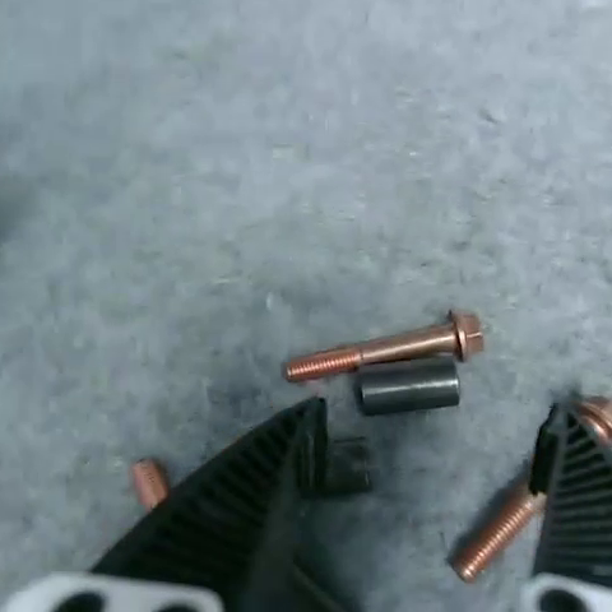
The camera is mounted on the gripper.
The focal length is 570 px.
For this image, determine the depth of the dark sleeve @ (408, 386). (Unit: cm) 19cm
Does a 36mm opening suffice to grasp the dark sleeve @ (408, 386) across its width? yes
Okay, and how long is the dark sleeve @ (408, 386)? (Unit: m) 0.03m
